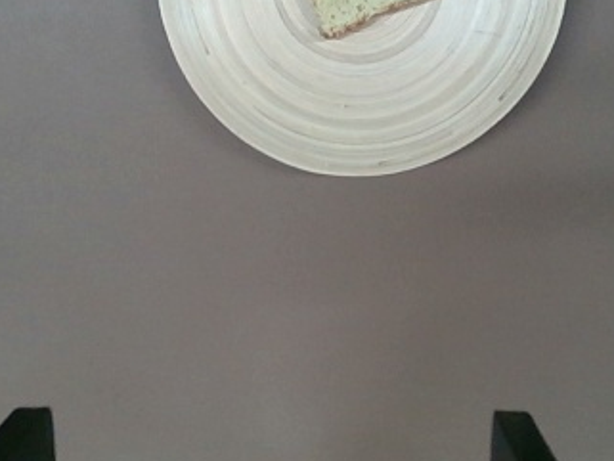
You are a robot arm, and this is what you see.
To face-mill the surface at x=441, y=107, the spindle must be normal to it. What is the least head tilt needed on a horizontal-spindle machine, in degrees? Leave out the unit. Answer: 69
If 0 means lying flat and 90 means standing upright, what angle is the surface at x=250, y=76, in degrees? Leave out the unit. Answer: 16
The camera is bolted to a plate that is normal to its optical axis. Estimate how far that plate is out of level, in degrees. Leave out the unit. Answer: 19
